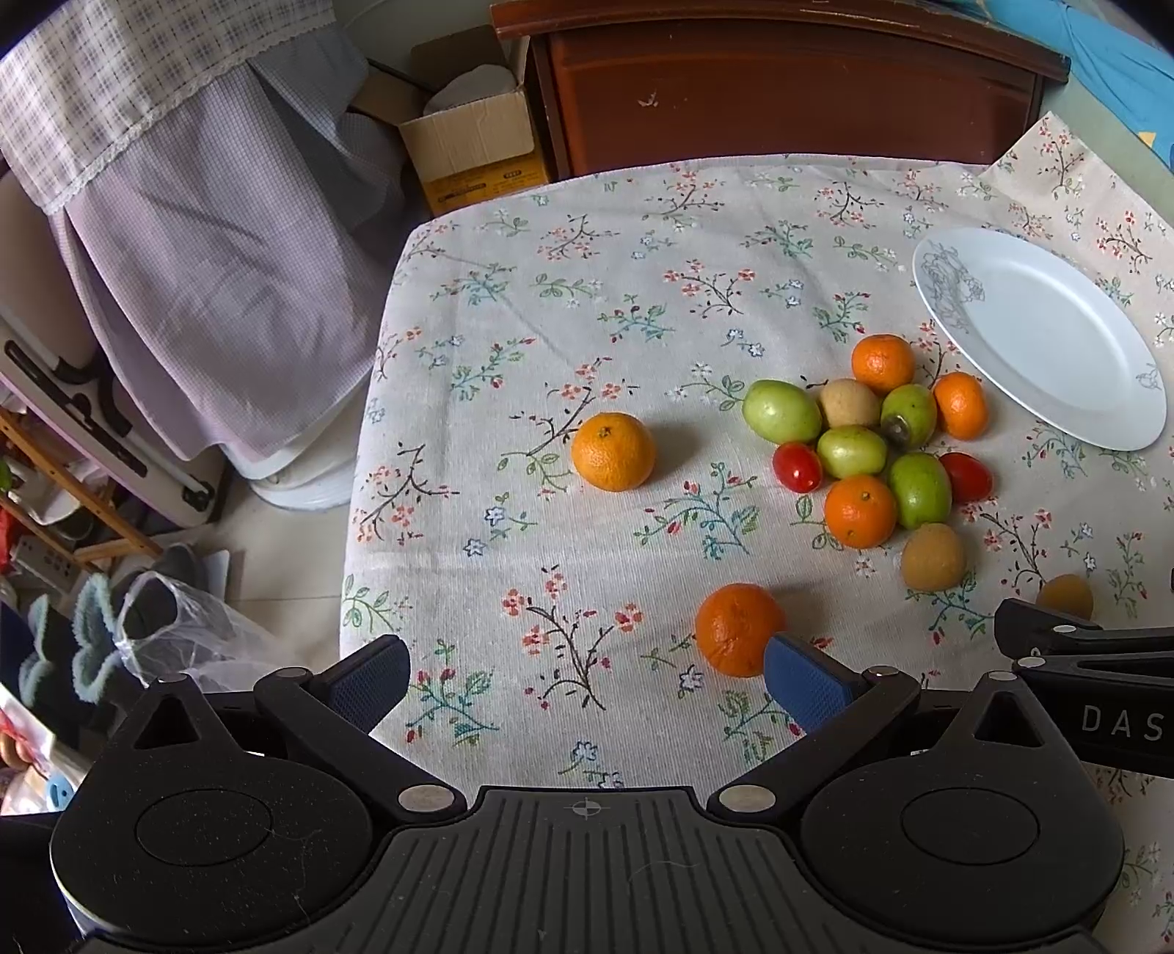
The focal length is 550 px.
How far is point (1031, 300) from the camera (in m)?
0.263
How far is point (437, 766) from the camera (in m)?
0.180
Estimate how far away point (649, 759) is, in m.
0.176
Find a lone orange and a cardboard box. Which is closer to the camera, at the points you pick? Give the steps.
Lone orange: pixel (613, 452), depth ≈ 21.8 cm
Cardboard box: pixel (470, 140), depth ≈ 43.2 cm
Compare the depths: 21.8 < 43.2
Closer: lone orange
